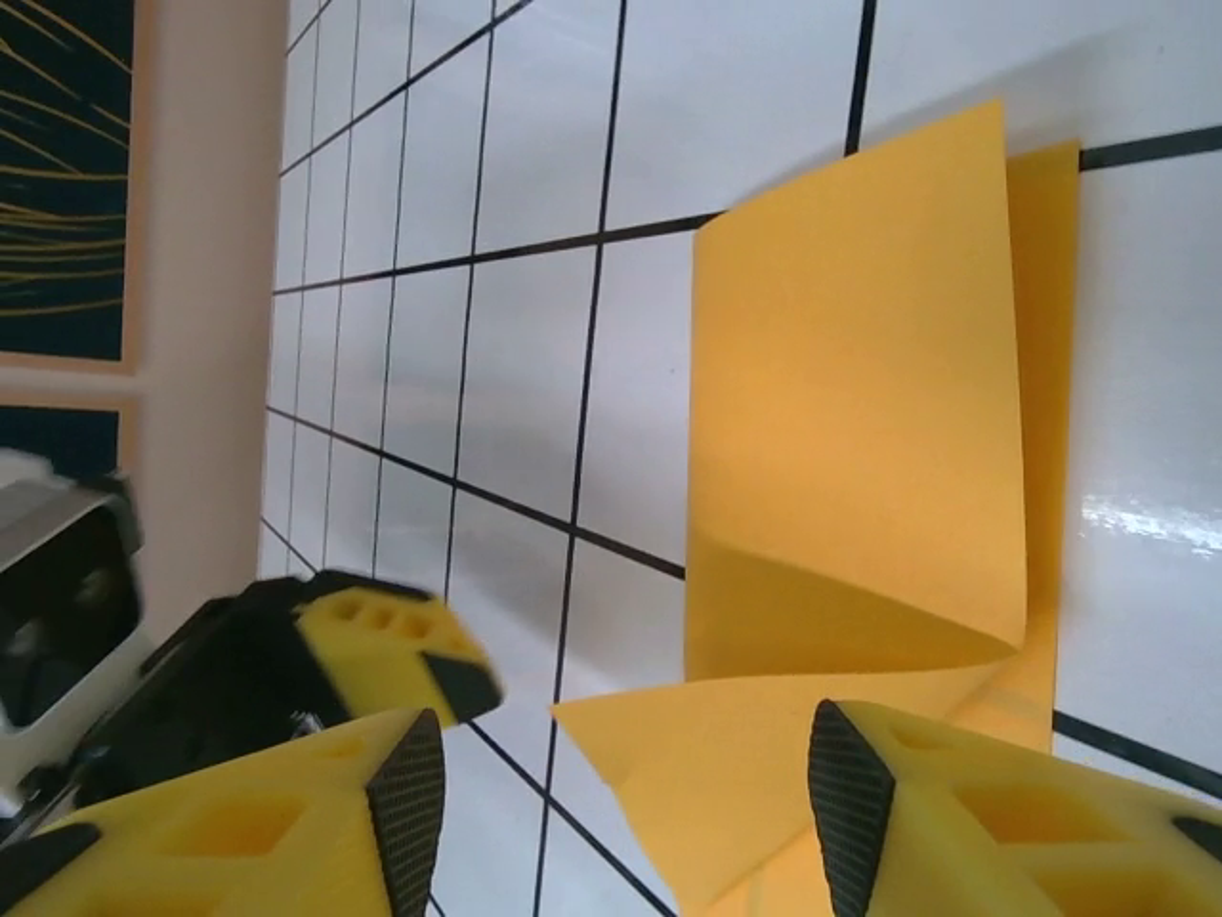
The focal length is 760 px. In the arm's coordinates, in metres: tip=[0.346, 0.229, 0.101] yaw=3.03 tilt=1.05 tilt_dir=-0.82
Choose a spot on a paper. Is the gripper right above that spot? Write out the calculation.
Paper: pixel (884, 316)
Spot straight below the gripper: (987, 676)
Error right in the picture ≈ -0.015 m
Error up in the picture ≈ 0.075 m
Picture right, in the arm's axes = (cos(yaw), sin(yaw)) = (cos(3.03), sin(3.03)) = (-0.994, 0.111)
Picture up, in the arm's axes = (-sin(yaw), cos(yaw)) = (-0.111, -0.994)
Move = error right * picture right + error up * picture up = -0.015 * (-0.994, 0.111) + 0.075 * (-0.111, -0.994) = (0.007, -0.076) m
New position = tip + move = (0.346, 0.229) + (0.007, -0.076) = (0.353, 0.153) m
Distance to move = sqrt(0.007^2 + (-0.076)^2) = 0.076 m
Lined up (within 0.02 m)? 0.076 >= 0.02, so no
